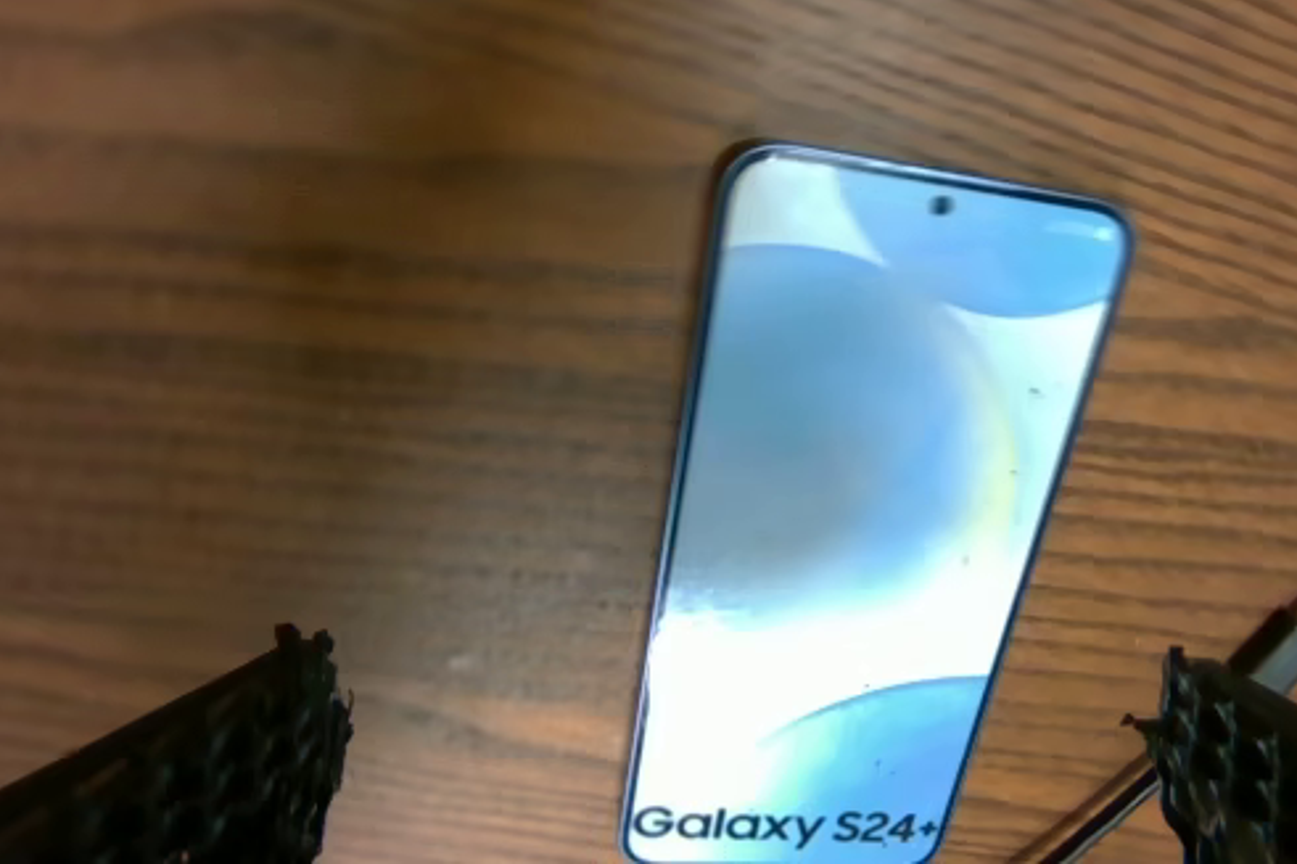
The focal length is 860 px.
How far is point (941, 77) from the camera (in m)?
0.15
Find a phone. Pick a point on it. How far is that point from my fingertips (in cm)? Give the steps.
Where the fingertips would meet: at (749, 694), depth ≈ 9.5 cm
Phone: at (910, 284), depth ≈ 15.2 cm
Forward = object depth - fingertip depth = 15.2 - 9.5 = 5.7 cm
Right of the fingertips ≈ 2.8 cm
Down from the fingertips ≈ -5.2 cm
Straight-line distance = sqrt(forward^2 + right^2 + down^2) = sqrt(5.7^2 + 2.8^2 + (-5.2)^2) = 8.2 cm
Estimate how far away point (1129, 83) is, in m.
0.15
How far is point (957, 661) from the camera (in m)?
0.18
